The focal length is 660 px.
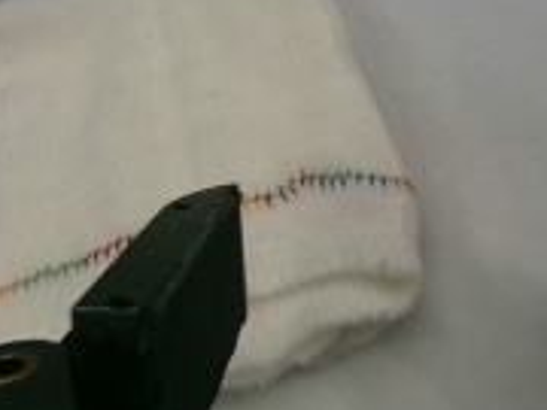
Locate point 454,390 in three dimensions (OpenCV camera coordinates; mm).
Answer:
(35, 36, 124)

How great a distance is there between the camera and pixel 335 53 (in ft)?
0.519

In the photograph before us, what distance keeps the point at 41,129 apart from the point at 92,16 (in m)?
0.040

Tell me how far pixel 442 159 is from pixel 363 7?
64mm

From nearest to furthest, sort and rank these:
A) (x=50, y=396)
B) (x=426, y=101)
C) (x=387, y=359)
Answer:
1. (x=50, y=396)
2. (x=387, y=359)
3. (x=426, y=101)

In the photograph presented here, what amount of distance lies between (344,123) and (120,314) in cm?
8.9

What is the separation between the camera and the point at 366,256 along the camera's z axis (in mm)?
127

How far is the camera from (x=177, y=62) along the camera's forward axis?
17.9 cm

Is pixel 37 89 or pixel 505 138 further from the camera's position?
pixel 37 89

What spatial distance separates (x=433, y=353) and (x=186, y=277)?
0.232 feet

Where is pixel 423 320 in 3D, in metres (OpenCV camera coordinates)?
(0.031, 0.024, 0.134)

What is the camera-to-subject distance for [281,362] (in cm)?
13.1

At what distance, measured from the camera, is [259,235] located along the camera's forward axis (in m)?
0.139

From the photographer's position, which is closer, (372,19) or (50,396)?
(50,396)

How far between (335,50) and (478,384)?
0.277 ft

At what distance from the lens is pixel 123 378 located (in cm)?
6.8

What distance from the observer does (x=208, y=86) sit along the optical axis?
0.557ft

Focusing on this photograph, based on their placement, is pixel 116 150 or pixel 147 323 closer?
pixel 147 323

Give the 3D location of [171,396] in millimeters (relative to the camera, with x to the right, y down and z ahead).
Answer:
(-10, 20, 72)

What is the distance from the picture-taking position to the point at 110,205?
0.160 meters

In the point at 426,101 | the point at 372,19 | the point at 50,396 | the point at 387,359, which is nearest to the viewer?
the point at 50,396

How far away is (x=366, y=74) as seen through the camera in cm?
17.8
